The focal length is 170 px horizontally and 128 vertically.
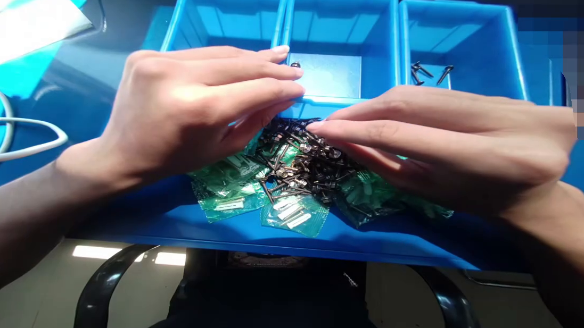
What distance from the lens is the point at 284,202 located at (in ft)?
0.523

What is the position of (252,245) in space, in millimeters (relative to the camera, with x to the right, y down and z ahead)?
(-38, 101, 157)

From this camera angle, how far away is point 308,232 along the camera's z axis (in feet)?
0.523

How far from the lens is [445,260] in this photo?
0.565ft

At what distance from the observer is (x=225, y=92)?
0.230ft

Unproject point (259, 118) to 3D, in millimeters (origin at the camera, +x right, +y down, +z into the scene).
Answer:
(-23, -42, 113)

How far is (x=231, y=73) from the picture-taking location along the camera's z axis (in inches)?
3.12

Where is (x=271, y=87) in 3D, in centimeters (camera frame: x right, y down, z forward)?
(-1.1, -5.4, 8.6)

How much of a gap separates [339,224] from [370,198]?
0.043 metres

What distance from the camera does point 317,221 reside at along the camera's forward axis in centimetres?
16.2

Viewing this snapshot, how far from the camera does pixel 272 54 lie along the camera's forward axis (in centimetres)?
11.9

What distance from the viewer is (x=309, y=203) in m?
0.163

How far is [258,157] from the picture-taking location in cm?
15.2
